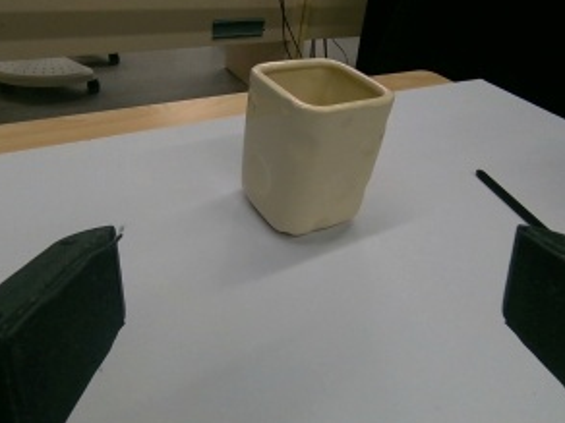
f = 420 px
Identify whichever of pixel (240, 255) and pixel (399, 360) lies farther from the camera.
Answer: pixel (240, 255)
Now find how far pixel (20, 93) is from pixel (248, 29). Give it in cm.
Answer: 98.3 cm
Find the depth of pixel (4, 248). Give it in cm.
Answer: 27.1 cm
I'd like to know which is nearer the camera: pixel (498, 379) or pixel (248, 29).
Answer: pixel (498, 379)
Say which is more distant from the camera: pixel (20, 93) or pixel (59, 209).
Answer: pixel (20, 93)
